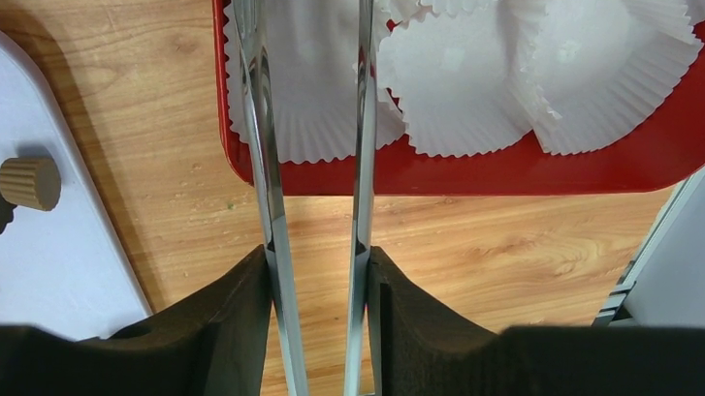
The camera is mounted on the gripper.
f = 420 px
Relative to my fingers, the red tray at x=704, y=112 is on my right.
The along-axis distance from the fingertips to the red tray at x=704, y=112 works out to 5 centimetres.
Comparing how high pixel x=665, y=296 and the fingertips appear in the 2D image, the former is lower.
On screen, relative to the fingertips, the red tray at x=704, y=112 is higher.
